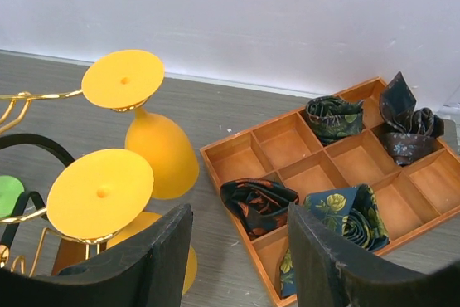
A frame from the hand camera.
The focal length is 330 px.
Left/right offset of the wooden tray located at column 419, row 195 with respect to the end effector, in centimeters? right 25.4
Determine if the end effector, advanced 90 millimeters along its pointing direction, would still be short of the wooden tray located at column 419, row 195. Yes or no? Yes
